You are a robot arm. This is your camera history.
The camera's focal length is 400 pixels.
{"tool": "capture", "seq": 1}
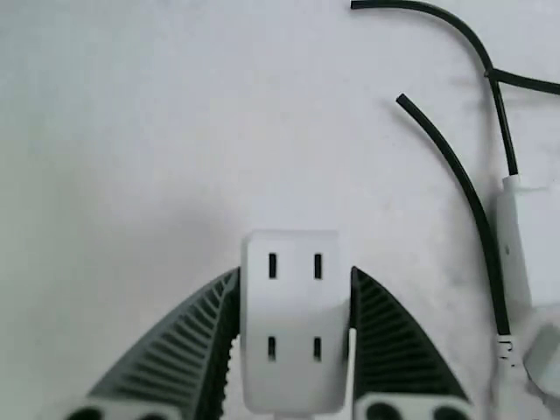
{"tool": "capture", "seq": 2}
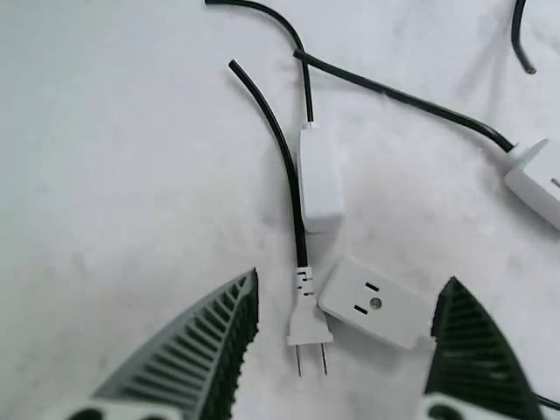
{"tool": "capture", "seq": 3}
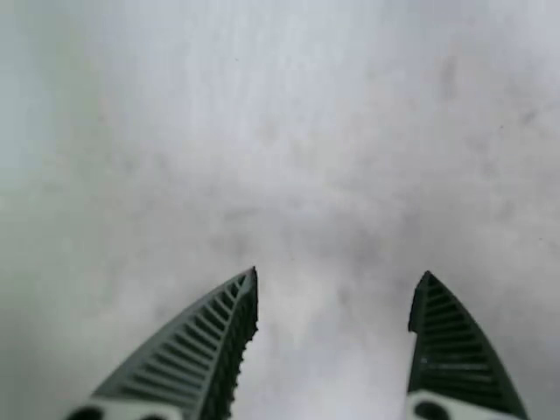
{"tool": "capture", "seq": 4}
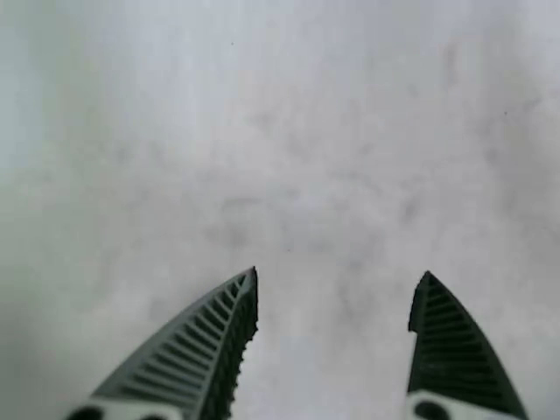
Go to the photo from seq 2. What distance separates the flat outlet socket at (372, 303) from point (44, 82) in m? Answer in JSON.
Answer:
{"estimate_m": 0.204}
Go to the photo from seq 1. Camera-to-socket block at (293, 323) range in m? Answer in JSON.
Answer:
{"estimate_m": 0.104}
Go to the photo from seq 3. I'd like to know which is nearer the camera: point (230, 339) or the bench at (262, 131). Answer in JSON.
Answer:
{"estimate": "point (230, 339)"}
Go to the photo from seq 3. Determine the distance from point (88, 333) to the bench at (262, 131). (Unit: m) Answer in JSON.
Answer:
{"estimate_m": 0.092}
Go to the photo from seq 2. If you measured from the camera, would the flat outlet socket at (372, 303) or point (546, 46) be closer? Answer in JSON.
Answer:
{"estimate": "flat outlet socket at (372, 303)"}
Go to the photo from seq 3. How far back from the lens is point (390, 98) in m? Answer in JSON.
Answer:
{"estimate_m": 0.125}
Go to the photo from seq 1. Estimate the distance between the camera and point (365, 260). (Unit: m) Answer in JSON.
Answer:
{"estimate_m": 0.174}
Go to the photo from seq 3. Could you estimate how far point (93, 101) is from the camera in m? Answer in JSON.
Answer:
{"estimate_m": 0.133}
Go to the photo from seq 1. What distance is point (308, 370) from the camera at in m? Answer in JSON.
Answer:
{"estimate_m": 0.102}
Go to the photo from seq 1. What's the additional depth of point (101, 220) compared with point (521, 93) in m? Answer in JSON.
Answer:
{"estimate_m": 0.037}
